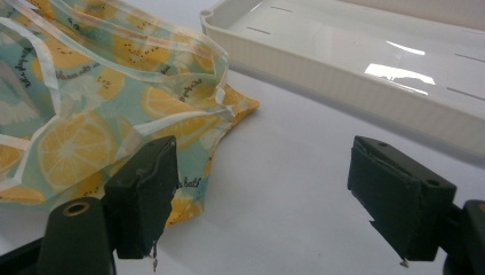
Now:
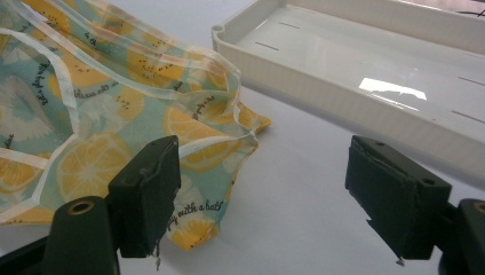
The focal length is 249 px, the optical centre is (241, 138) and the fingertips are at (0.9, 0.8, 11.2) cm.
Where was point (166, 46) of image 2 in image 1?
[151, 28]
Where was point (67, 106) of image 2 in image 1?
[48, 87]
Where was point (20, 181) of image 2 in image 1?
[5, 163]
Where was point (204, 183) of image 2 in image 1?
[182, 160]
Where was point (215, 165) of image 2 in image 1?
[193, 142]
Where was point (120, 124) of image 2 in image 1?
[99, 102]
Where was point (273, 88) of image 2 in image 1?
[264, 72]
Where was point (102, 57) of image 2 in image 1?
[87, 43]
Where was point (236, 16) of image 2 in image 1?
[225, 0]
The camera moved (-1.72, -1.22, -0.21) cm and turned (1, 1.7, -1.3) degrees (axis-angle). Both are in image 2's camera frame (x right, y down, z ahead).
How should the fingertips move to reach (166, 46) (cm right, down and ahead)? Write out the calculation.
Same point in image 1: (151, 28)
Lens distortion: small
Without the rotation = (151, 28) rotated by (-1, -1.7, 1.3) degrees = (146, 30)
Parallax in x = 146 − 166 = -20 px
Pixels from centre = 146 − 241 = -95 px
Depth = (focal length × move right − pixels from centre × move ahead) / parallax = (249 × (-1.72) − (-95) × (-0.21)) / (-20) = (-428.28 − 19.95) / (-20) = -448.23 / (-20) = 22.4 cm
Right of the camera = (x − centre x) × depth / focal length = (166 − 241) × 22.4 / 249 = -6.7 cm
Down from the camera = (y − centre y) × depth / focal length = (46 − 138) × 22.4 / 249 = -8.3 cm
From the fingertips = (right, down, depth) − fingertips = (-6.7, -8.3, 22.4) − (0.9, 0.8, 11.2) = (-7.6, -9.1, 11.2) cm
Is that point where the fingertips would close? no
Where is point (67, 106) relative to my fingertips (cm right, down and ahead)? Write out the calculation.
Same point in image 1: (48, 87)
Lens distortion: small
Without the rotation = (48, 87) rotated by (-1, -1.7, 1.3) degrees = (38, 86)
Parallax in x = 38 − 67 = -29 px
Pixels from centre = 38 − 241 = -203 px
Depth = (focal length × move right − pixels from centre × move ahead) / parallax = (249 × (-1.72) − (-203) × (-0.21)) / (-29) = (-428.28 − 42.63) / (-29) = -470.91 / (-29) = 16.2 cm
Right of the camera ≈ -11.5 cm
Down from the camera ≈ -2.1 cm
From the fingertips = (right, down, depth) − fingertips = (-11.5, -2.1, 16.2) − (0.9, 0.8, 11.2) = (-12.4, -2.9, 5.0) cm
Is that point where the fingertips would close? no
